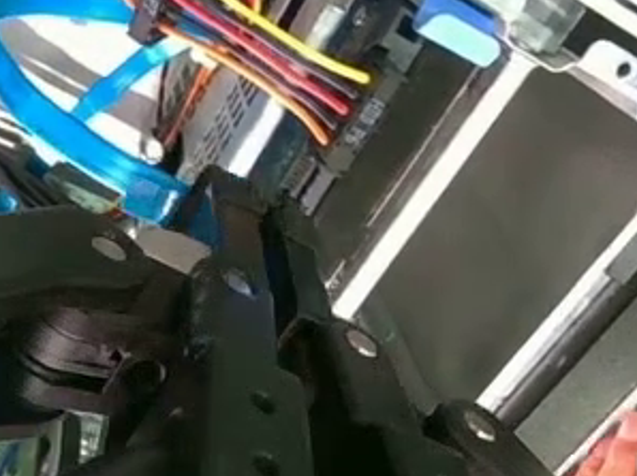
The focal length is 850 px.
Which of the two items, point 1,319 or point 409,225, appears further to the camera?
point 409,225

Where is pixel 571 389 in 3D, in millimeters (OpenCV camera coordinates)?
(58, 35, 205)

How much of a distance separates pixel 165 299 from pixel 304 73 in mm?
78

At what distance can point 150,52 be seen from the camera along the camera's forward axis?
255mm

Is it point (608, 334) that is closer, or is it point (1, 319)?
point (1, 319)

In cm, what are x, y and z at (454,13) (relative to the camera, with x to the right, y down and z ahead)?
(2.6, -4.3, 17.1)

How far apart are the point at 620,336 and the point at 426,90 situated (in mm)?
71

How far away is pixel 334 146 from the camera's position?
0.18m

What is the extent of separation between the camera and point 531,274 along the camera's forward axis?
0.24m

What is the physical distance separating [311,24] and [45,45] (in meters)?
0.17

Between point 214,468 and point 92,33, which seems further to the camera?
point 92,33

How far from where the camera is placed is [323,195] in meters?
0.19

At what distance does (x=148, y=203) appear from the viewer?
168mm

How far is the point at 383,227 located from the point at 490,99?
3.6 centimetres

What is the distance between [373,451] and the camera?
99 mm

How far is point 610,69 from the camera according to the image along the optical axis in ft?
0.61

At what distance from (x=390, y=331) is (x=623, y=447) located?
20.6 cm

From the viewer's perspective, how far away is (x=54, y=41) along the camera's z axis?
316 millimetres

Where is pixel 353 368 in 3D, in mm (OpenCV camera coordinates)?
(5, 18, 118)

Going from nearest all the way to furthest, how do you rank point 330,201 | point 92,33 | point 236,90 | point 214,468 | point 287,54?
point 214,468 < point 287,54 < point 330,201 < point 236,90 < point 92,33

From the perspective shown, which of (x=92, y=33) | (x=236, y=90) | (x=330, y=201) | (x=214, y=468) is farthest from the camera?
(x=92, y=33)

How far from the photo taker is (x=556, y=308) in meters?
0.20
